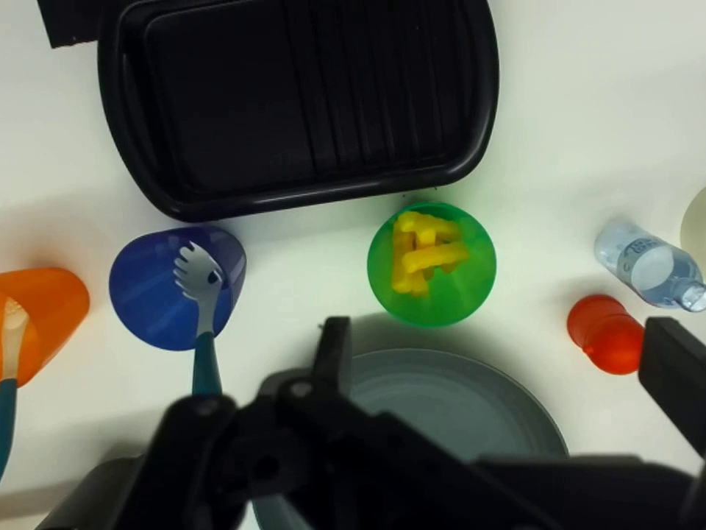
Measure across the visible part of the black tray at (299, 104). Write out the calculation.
True size ≈ 25.4 cm
Opposite edges: (104, 110), (494, 110)
Size in pixels = 494 - 104 = 390 px
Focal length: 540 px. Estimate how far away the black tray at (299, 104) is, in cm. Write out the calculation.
Depth = focal length · true size / size in pixels = 540 · 25.4 / 390 = 35.2 cm
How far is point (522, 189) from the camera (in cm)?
38.8
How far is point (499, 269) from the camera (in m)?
0.405
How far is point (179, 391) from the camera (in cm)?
44.4
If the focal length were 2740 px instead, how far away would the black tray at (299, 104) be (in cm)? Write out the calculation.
Depth = focal length · true size / size in pixels = 2740 · 25.4 / 390 = 178.5 cm
